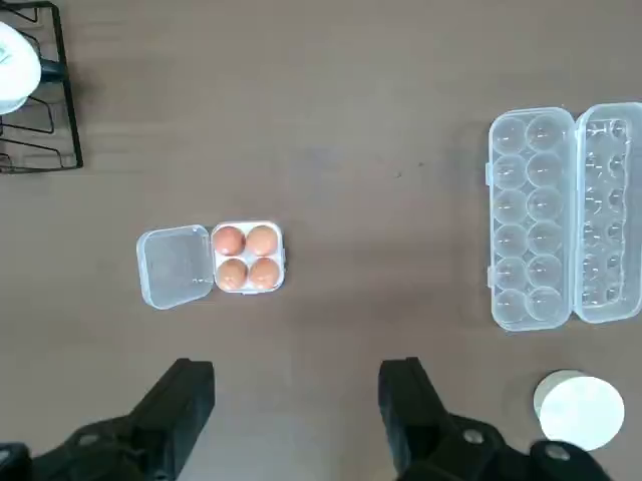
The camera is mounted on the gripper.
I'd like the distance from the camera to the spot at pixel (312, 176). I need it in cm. The spot at pixel (312, 176) sits about 56.6 cm away.
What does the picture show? A top-down view of a brownish-grey surface with a small open carton of four eggs, a larger empty clear egg carton, a white round object, part of a black wire rack, and two black robot parts at the bottom edge.
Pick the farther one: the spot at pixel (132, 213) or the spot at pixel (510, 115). The spot at pixel (132, 213) is farther.
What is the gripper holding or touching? The gripper isn't holding or touching anything.
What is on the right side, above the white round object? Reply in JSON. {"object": "open, empty clear plastic egg carton"}
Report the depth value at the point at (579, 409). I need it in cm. Close to 55.9 cm.
